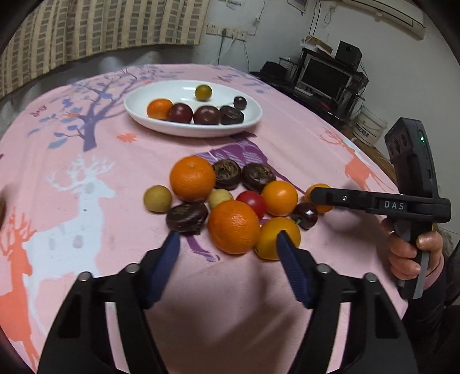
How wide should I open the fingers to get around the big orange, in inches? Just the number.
1.6
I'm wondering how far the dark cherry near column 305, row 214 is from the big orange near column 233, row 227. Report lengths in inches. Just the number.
3.5
